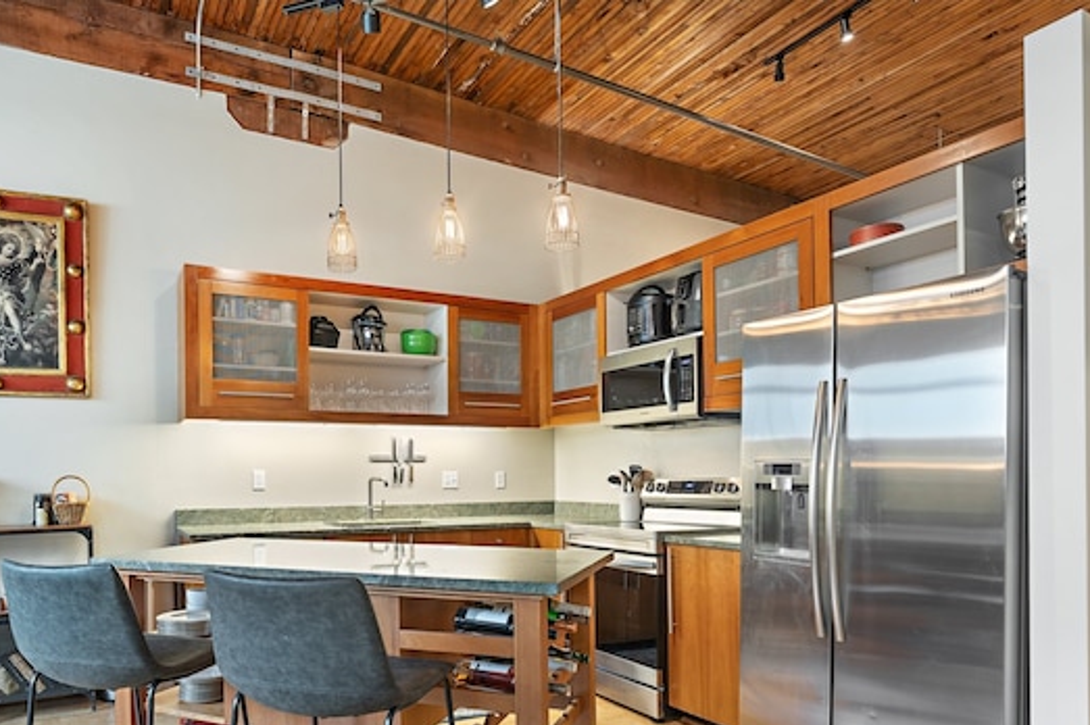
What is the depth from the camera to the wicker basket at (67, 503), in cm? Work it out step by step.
Edges: (70, 473), (70, 525)
Real size across the line of sight ~ 26.9 cm
Size in pixels = 525 - 473 = 52 px
Focal length ~ 730 px
Distance from the camera = focal length * real size / size in pixels = 730 * 26.9 / 52 = 377.6 cm
